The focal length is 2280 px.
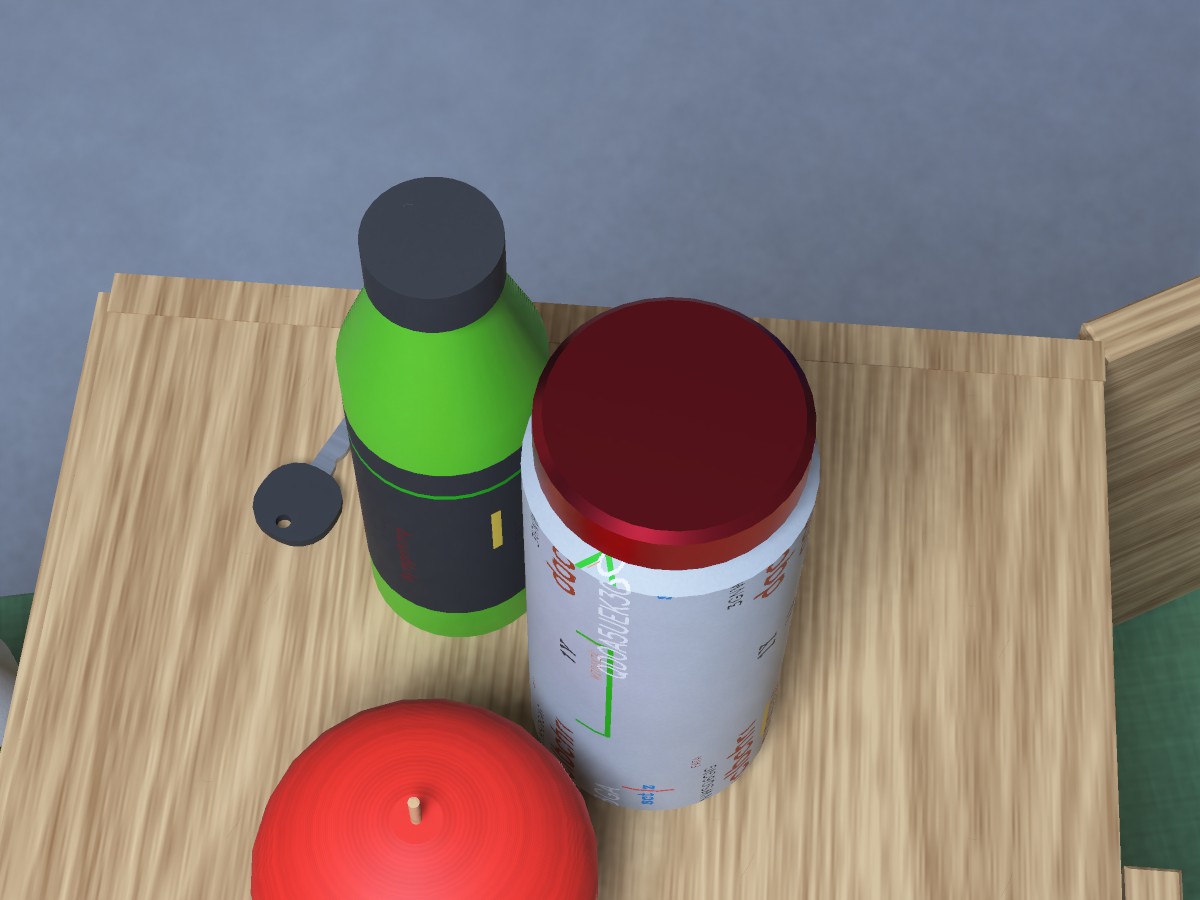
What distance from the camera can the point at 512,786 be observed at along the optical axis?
0.494 meters

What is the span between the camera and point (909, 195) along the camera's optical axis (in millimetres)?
1829

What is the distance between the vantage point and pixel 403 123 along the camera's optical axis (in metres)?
1.857

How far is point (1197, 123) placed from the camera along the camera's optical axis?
1.866 metres

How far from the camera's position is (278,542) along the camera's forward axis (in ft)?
1.956

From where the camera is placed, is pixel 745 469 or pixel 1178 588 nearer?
pixel 745 469

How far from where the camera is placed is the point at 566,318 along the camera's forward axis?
629mm

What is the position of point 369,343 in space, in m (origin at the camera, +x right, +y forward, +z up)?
(-0.049, 0.484, 0.023)

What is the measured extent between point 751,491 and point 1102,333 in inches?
8.89

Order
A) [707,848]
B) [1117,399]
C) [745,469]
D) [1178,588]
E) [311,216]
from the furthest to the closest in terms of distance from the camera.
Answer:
1. [311,216]
2. [1178,588]
3. [1117,399]
4. [707,848]
5. [745,469]

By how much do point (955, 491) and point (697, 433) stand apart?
18.0 centimetres

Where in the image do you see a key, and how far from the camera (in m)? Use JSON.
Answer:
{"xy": [303, 495], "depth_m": 0.599}

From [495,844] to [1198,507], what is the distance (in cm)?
36.5

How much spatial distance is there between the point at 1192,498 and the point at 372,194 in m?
1.153

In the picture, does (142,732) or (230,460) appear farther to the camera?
(230,460)

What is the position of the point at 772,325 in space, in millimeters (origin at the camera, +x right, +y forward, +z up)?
(48, 629, 34)

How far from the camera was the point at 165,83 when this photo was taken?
1.874 meters

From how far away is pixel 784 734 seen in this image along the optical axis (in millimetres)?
572
